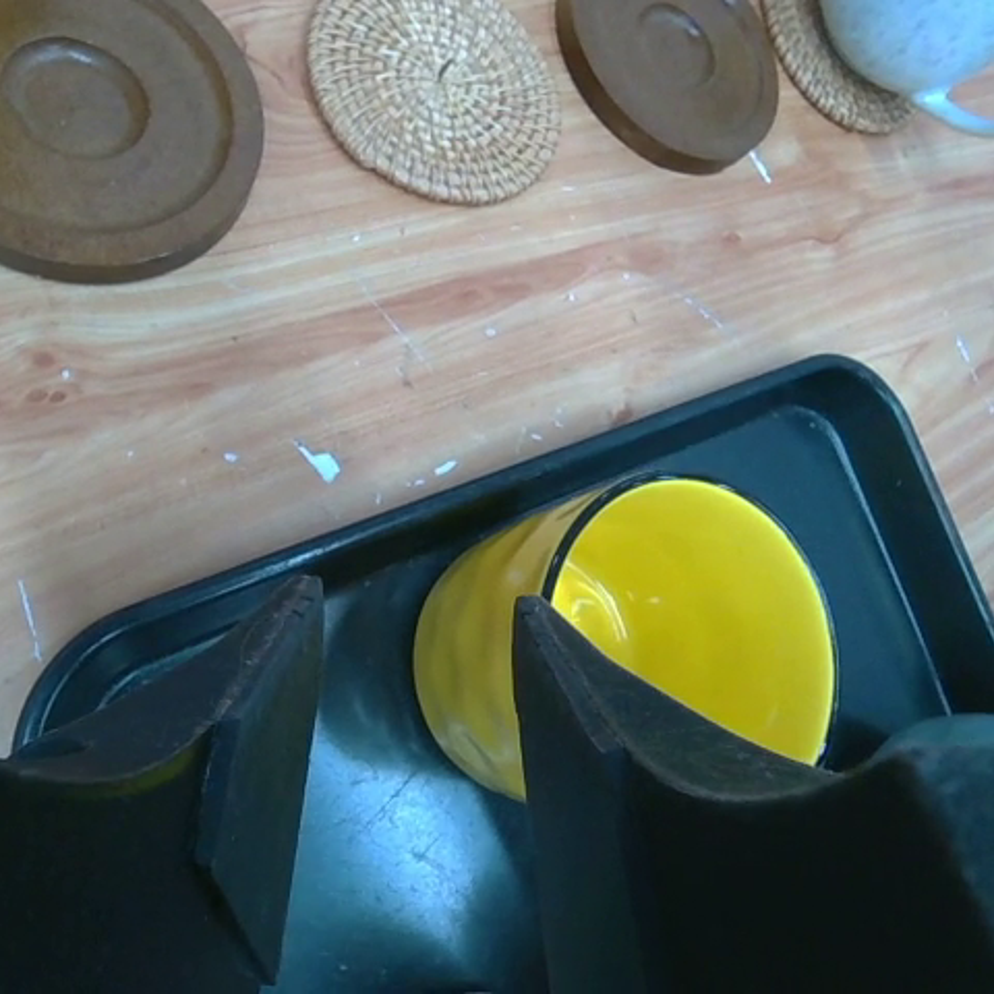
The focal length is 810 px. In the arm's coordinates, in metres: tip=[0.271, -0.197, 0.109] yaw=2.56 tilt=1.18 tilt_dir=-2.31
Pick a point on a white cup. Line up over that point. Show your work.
White cup: at (914, 46)
Spot straight below the gripper: (294, 648)
Offset right in the picture ≈ 0.241 m
Offset up in the picture ≈ 0.267 m
Picture right, in the arm's axes = (cos(yaw), sin(yaw)) = (cos(2.56), sin(2.56)) = (-0.836, 0.549)
Picture up, in the arm's axes = (-sin(yaw), cos(yaw)) = (-0.549, -0.836)
Move = offset right * picture right + offset up * picture up = 0.241 * (-0.836, 0.549) + 0.267 * (-0.549, -0.836) = (-0.348, -0.091) m
Goal = tip + move = (0.271, -0.197) + (-0.348, -0.091) = (-0.077, -0.288) m
Length of the move = sqrt((-0.348)^2 + (-0.091)^2) = 0.360 m
Lined up before moving (within 0.02 m)? 0.360 >= 0.02, so no
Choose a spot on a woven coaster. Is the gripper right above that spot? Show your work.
Woven coaster: at (435, 94)
Spot straight below the gripper: (294, 648)
Offset right in the picture ≈ 0.034 m
Offset up in the picture ≈ 0.198 m
Picture right, in the arm's axes = (cos(yaw), sin(yaw)) = (cos(2.56), sin(2.56)) = (-0.836, 0.549)
Picture up, in the arm's axes = (-sin(yaw), cos(yaw)) = (-0.549, -0.836)
Move = offset right * picture right + offset up * picture up = 0.034 * (-0.836, 0.549) + 0.198 * (-0.549, -0.836) = (-0.137, -0.147) m
Goal = tip + move = (0.271, -0.197) + (-0.137, -0.147) = (0.134, -0.344) m
Length of the move = sqrt((-0.137)^2 + (-0.147)^2) = 0.201 m
Lined up (within 0.02 m)? 0.201 >= 0.02, so no
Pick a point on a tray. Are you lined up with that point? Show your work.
Tray: at (413, 891)
Spot straight below the gripper: (294, 648)
Offset right in the picture ≈ 0.041 m
Offset up in the picture ≈ -0.068 m
Picture right, in the arm's axes = (cos(yaw), sin(yaw)) = (cos(2.56), sin(2.56)) = (-0.836, 0.549)
Picture up, in the arm's axes = (-sin(yaw), cos(yaw)) = (-0.549, -0.836)
Move = offset right * picture right + offset up * picture up = 0.041 * (-0.836, 0.549) + (-0.068) * (-0.549, -0.836) = (0.003, 0.079) m
Goal = tip + move = (0.271, -0.197) + (0.003, 0.079) = (0.274, -0.118) m
Length of the move = sqrt(0.003^2 + 0.079^2) = 0.079 m
Lined up (within 0.02 m)? 0.079 >= 0.02, so no
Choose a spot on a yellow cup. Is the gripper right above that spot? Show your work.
Yellow cup: at (669, 570)
Spot straight below the gripper: (294, 648)
Offset right in the picture ≈ 0.100 m
Offset up in the picture ≈ 0.025 m
Picture right, in the arm's axes = (cos(yaw), sin(yaw)) = (cos(2.56), sin(2.56)) = (-0.836, 0.549)
Picture up, in the arm's axes = (-sin(yaw), cos(yaw)) = (-0.549, -0.836)
Move = offset right * picture right + offset up * picture up = 0.100 * (-0.836, 0.549) + 0.025 * (-0.549, -0.836) = (-0.097, 0.034) m
Goal = tip + move = (0.271, -0.197) + (-0.097, 0.034) = (0.174, -0.163) m
Length of the move = sqrt((-0.097)^2 + 0.034^2) = 0.103 m
Lined up (within 0.02 m)? 0.103 >= 0.02, so no
